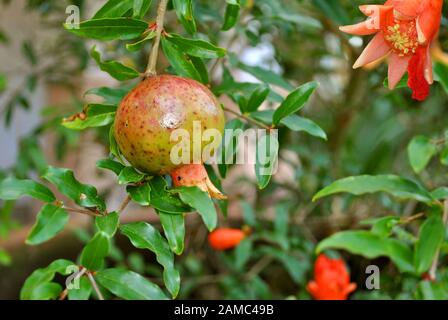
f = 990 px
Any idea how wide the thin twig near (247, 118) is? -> around 0.2 cm
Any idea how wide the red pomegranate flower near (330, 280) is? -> around 3.2 cm
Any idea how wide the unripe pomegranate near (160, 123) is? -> around 5.3 cm
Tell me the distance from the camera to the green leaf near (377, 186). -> around 54.8 cm
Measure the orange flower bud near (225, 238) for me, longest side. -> around 3.2 cm
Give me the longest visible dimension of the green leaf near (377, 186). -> around 6.1 cm
